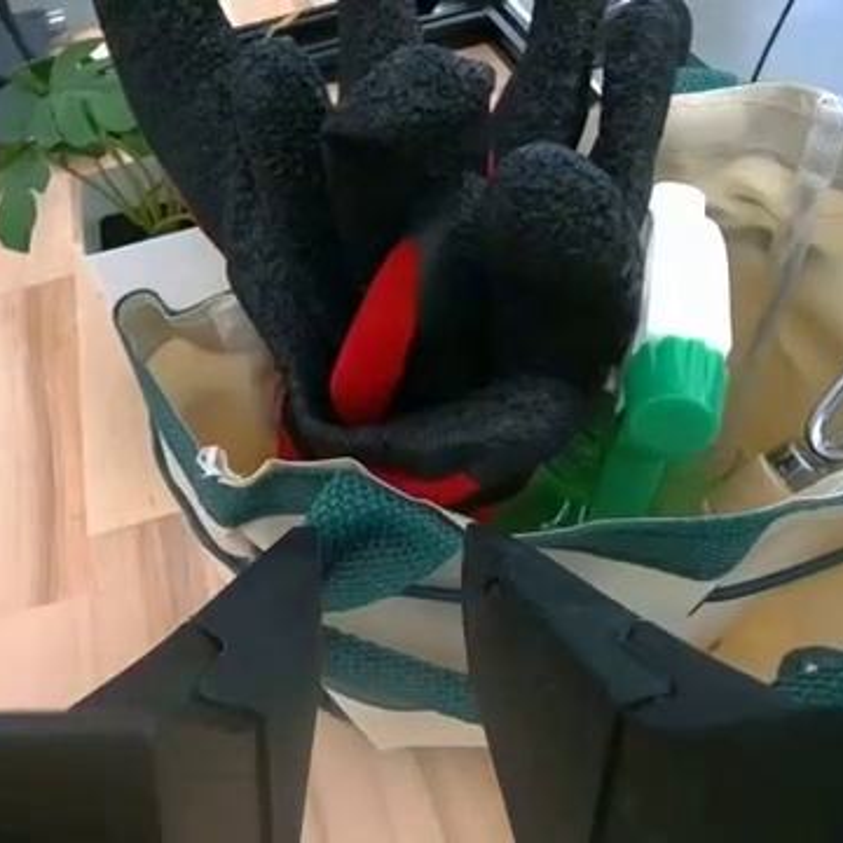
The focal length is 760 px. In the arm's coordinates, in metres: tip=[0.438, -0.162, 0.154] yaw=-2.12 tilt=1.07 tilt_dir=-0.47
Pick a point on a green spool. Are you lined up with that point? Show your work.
Green spool: at (656, 410)
Going straight down, the gripper lands at: (401, 592)
Gap right in the picture ≈ 0.042 m
Gap up in the picture ≈ 0.023 m
Picture right, in the arm's axes = (cos(yaw), sin(yaw)) = (cos(-2.12), sin(-2.12)) = (-0.522, -0.853)
Picture up, in the arm's axes = (-sin(yaw), cos(yaw)) = (0.853, -0.522)
Move = gap right * picture right + gap up * picture up = 0.042 * (-0.522, -0.853) + 0.023 * (0.853, -0.522) = (-0.002, -0.048) m
Goal = tip + move = (0.438, -0.162) + (-0.002, -0.048) = (0.436, -0.210) m
Distance to move = sqrt((-0.002)^2 + (-0.048)^2) = 0.048 m
Lined up (within 0.02 m)? 0.048 >= 0.02, so no
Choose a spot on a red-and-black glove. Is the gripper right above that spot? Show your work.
Red-and-black glove: at (427, 258)
Going straight down, the gripper lands at: (401, 592)
Gap right in the picture ≈ 0.009 m
Gap up in the picture ≈ 0.049 m
Picture right, in the arm's axes = (cos(yaw), sin(yaw)) = (cos(-2.12), sin(-2.12)) = (-0.522, -0.853)
Picture up, in the arm's axes = (-sin(yaw), cos(yaw)) = (0.853, -0.522)
Move = gap right * picture right + gap up * picture up = 0.009 * (-0.522, -0.853) + 0.049 * (0.853, -0.522) = (0.037, -0.033) m
Goal = tip + move = (0.438, -0.162) + (0.037, -0.033) = (0.475, -0.195) m
Distance to move = sqrt(0.037^2 + (-0.033)^2) = 0.050 m
Lined up (within 0.02 m)? 0.050 >= 0.02, so no
